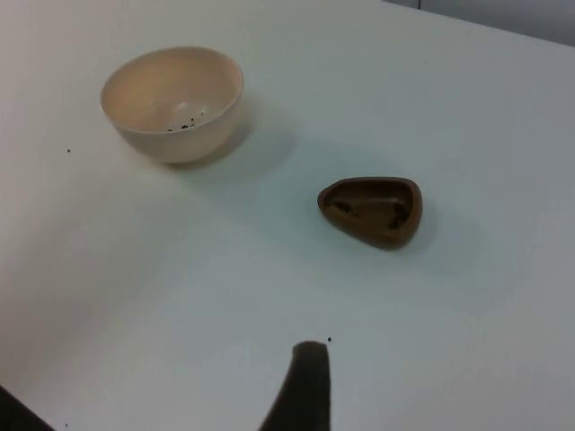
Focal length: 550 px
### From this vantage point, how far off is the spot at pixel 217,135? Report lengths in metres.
0.541

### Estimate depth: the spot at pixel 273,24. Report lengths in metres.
0.756

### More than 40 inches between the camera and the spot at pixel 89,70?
no

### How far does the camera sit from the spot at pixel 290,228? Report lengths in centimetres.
51.6

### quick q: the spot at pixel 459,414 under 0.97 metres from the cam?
yes

